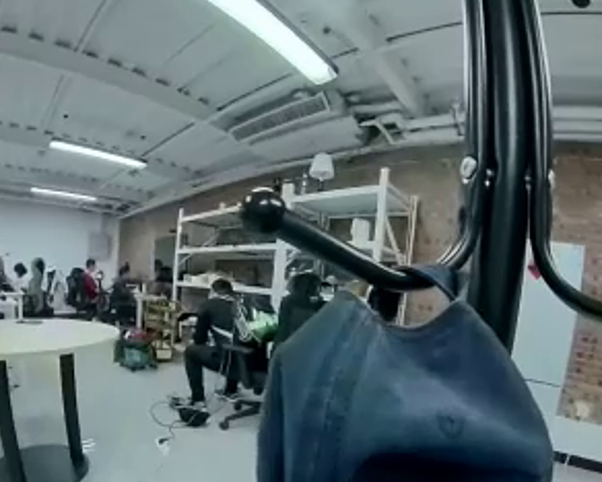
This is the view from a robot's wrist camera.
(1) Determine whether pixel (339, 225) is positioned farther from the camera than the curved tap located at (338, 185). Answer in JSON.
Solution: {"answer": null}
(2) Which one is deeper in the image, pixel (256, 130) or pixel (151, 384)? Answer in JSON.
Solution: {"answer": "pixel (256, 130)"}
